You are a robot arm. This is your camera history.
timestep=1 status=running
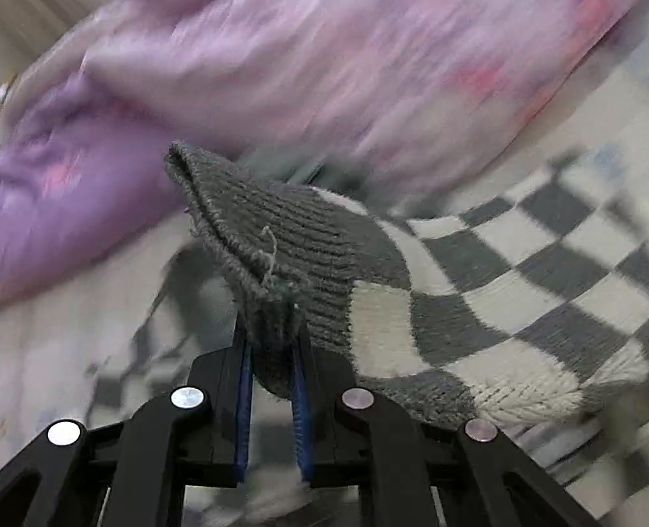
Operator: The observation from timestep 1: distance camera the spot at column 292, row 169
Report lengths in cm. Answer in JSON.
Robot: {"result_cm": 43.7}
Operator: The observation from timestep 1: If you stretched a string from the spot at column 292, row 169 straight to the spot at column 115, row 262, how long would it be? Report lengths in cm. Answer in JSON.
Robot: {"result_cm": 34.6}
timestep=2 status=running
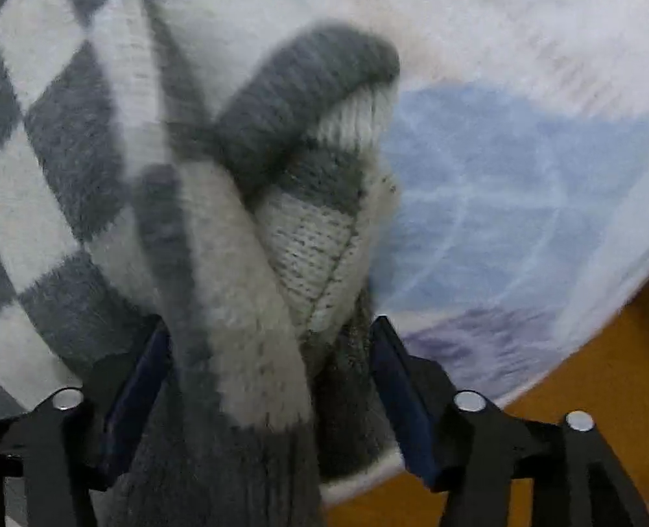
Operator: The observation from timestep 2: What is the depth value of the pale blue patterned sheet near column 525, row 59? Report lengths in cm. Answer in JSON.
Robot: {"result_cm": 11.7}
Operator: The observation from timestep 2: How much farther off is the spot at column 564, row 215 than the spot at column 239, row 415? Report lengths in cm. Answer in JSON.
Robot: {"result_cm": 4.5}
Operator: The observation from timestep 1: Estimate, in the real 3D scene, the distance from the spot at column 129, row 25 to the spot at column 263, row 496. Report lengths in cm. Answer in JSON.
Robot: {"result_cm": 104.6}
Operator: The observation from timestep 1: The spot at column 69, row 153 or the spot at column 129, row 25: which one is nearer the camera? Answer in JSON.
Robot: {"result": "spot at column 69, row 153"}
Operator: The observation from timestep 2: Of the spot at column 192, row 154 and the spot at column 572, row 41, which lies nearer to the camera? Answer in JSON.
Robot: {"result": "spot at column 192, row 154"}
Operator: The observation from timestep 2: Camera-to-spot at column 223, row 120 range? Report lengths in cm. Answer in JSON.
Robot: {"result_cm": 9.2}
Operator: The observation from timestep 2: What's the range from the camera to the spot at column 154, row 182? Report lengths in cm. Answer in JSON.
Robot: {"result_cm": 8.5}
